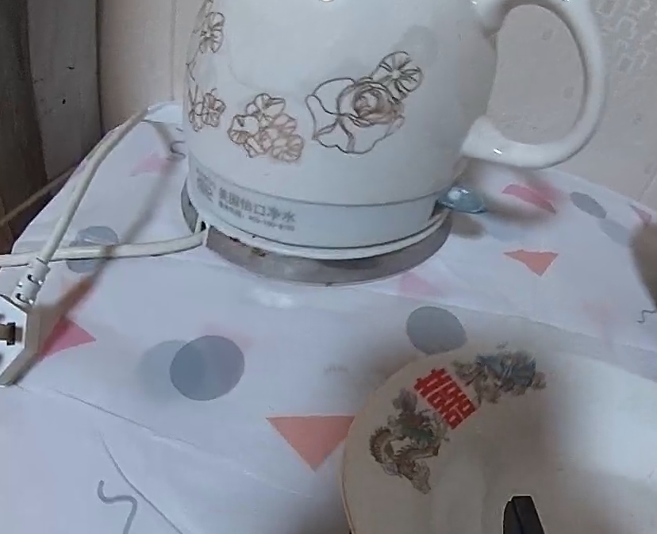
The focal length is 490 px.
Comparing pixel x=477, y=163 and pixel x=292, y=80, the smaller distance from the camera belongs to pixel x=292, y=80.
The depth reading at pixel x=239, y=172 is 20.5 cm.
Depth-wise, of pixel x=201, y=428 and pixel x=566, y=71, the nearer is pixel x=201, y=428.
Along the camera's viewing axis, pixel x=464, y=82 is 18.8 cm out.
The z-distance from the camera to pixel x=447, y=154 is 20.8 cm.
